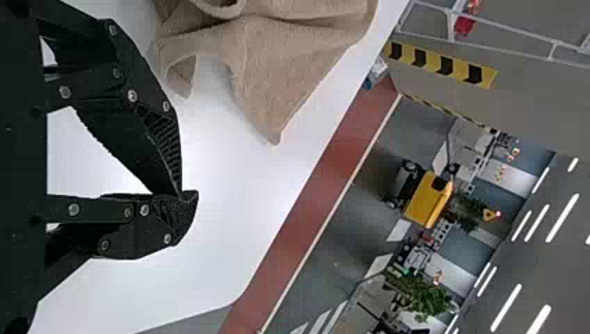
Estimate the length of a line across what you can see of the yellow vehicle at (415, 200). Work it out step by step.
Real span ≈ 72.7 cm
Edge pixels: (406, 217), (431, 172)
Apparent span = √((431 − 406)² + (217 − 172)²) = 51 px
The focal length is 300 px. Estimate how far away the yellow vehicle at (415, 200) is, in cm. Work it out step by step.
Depth = focal length × real span ÷ apparent span = 300 × 72.7 ÷ 51 = 427.6 cm
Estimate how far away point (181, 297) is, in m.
0.452
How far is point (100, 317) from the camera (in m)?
0.353
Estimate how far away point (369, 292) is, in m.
7.471
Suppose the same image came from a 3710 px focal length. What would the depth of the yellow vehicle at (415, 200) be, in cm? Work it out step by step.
Depth = focal length × real span ÷ apparent span = 3710 × 72.7 ÷ 51 = 5288.6 cm
